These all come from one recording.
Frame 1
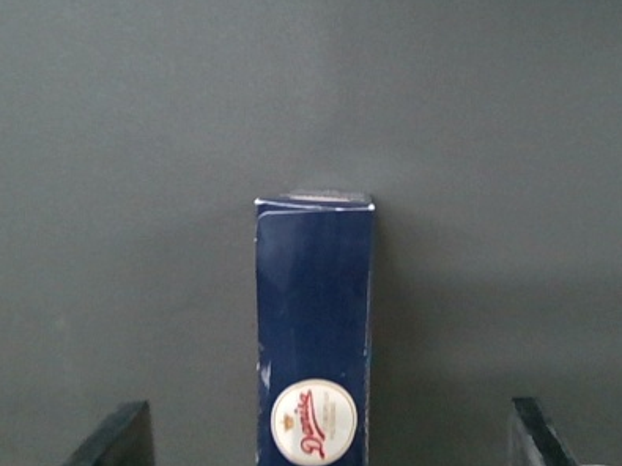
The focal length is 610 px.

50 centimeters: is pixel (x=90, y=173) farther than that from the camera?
No.
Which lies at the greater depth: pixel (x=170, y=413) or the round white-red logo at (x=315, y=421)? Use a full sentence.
Comparing the round white-red logo at (x=315, y=421) and pixel (x=170, y=413), the more distant object is pixel (x=170, y=413).
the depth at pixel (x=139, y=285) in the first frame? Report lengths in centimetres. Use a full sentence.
Pixel (x=139, y=285) in the first frame appears at a camera distance of 34.0 centimeters.
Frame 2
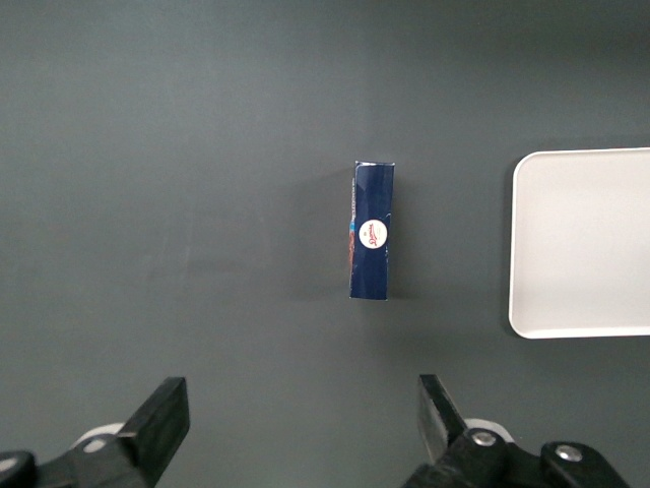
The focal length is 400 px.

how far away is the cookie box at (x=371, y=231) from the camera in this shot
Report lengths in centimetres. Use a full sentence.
The cookie box at (x=371, y=231) appears at a camera distance of 44.1 centimeters.
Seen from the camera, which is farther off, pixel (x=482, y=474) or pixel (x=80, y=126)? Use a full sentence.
Of pixel (x=482, y=474) and pixel (x=80, y=126), the one sitting further away is pixel (x=80, y=126).
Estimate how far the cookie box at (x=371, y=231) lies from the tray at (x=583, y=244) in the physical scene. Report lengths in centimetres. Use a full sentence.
The vector from the tray at (x=583, y=244) to the cookie box at (x=371, y=231) has a length of 32.8 centimeters.
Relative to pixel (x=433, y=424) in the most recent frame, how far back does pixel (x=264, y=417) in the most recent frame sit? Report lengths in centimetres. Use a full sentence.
From the viewpoint, pixel (x=264, y=417) in the most recent frame is farther than pixel (x=433, y=424) in the most recent frame by approximately 47.8 centimeters.
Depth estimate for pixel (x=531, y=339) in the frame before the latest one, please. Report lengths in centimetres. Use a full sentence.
From where the picture was taken, pixel (x=531, y=339) in the frame before the latest one is about 33.1 centimeters away.
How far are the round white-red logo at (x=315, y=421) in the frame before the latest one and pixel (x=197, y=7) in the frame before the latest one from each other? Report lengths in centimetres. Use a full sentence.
Taking depth into account, the round white-red logo at (x=315, y=421) in the frame before the latest one and pixel (x=197, y=7) in the frame before the latest one are 22.2 centimeters apart.
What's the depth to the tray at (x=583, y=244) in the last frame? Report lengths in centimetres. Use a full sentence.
The camera sees the tray at (x=583, y=244) in the last frame at a depth of 54.9 centimeters.
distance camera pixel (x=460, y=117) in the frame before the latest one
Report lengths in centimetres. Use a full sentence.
Looking through the camera, pixel (x=460, y=117) in the frame before the latest one is about 32.2 centimeters away.
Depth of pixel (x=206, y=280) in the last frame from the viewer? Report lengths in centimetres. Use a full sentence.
In camera coordinates, pixel (x=206, y=280) in the last frame has a depth of 57.0 centimeters.
